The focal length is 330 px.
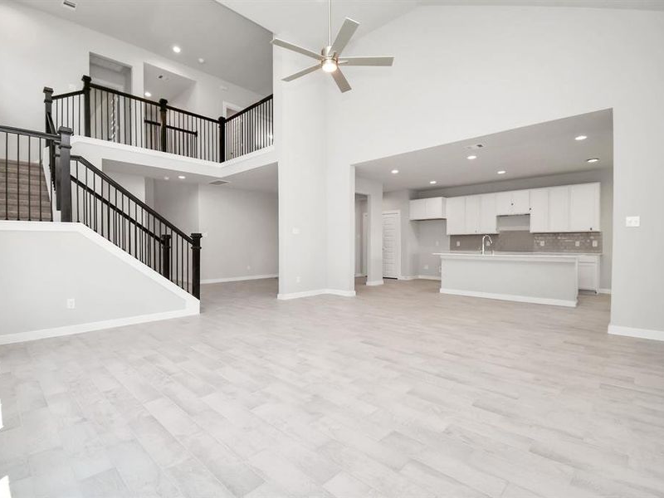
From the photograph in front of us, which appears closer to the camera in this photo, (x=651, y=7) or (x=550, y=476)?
(x=550, y=476)

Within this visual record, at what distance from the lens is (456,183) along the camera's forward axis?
31.2 feet

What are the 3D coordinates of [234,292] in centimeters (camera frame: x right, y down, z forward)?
(-221, 98, 729)

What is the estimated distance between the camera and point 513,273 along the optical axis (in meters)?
6.60

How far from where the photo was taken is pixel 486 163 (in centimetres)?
698

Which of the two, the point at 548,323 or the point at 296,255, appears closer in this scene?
the point at 548,323

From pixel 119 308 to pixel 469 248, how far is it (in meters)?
8.86

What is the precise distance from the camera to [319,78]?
7.04 metres

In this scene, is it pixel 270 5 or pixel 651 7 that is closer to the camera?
pixel 651 7

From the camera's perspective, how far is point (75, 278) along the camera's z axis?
383 centimetres

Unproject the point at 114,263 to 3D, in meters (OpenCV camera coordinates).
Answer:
(-2.82, 0.19, 4.11)

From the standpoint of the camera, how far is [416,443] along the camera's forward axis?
5.75ft

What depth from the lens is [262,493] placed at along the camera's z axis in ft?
4.49

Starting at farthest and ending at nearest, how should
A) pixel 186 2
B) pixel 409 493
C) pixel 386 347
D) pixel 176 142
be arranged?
pixel 176 142, pixel 186 2, pixel 386 347, pixel 409 493

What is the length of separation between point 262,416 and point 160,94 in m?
11.0

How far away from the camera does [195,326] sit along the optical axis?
13.8ft

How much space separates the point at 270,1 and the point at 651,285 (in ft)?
22.1

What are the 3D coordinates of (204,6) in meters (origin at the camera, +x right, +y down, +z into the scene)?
(-2.70, -5.13, 6.80)

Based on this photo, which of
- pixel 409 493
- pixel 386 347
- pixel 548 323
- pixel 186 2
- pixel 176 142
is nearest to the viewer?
pixel 409 493

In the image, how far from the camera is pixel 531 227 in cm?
839

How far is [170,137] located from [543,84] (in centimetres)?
844

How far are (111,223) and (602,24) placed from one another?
8648 mm

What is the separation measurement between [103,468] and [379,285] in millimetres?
7629
